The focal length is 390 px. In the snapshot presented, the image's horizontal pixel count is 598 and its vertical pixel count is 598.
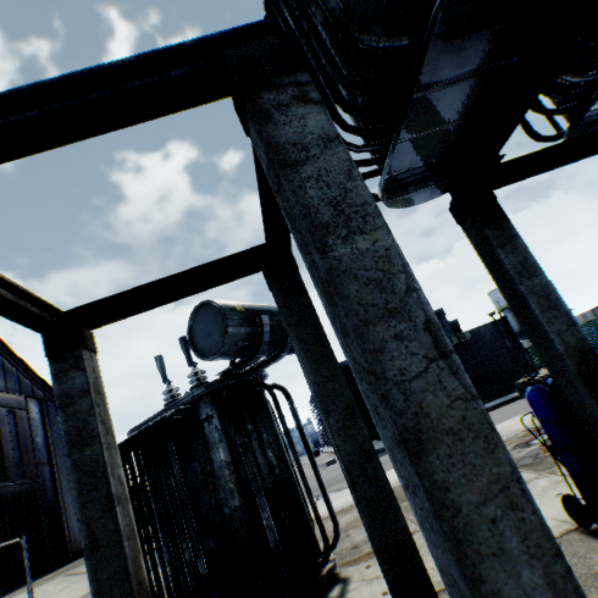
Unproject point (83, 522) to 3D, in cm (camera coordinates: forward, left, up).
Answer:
(302, 172, -179)

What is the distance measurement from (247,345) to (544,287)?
3440 millimetres

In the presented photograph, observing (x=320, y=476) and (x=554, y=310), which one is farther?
(x=320, y=476)

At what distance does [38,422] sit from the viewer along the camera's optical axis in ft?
82.7

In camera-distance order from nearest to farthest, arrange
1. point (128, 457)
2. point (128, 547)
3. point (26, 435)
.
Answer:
1. point (128, 547)
2. point (128, 457)
3. point (26, 435)

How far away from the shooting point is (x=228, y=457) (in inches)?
204

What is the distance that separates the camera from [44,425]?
25516mm

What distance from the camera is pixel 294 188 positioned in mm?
1614

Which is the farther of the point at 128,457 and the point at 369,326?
the point at 128,457

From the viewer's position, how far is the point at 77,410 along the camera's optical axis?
334 centimetres

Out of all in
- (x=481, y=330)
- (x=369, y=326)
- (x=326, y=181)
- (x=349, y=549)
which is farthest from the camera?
(x=481, y=330)

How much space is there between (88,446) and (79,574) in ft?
60.2

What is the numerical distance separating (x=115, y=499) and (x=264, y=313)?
119 inches

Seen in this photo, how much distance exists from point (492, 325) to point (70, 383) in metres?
30.6

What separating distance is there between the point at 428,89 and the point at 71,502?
1244 inches

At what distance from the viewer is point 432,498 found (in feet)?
3.93

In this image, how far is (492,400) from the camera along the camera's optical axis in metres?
24.2

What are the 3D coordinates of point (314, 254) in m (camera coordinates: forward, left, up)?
(1.56, -0.06, 0.17)

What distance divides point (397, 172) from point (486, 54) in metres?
1.20

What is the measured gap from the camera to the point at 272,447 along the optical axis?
542 centimetres

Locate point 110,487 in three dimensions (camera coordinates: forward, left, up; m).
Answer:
(3.12, 1.54, -1.55)

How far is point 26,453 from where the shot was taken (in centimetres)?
2271

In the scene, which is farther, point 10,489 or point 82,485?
point 10,489
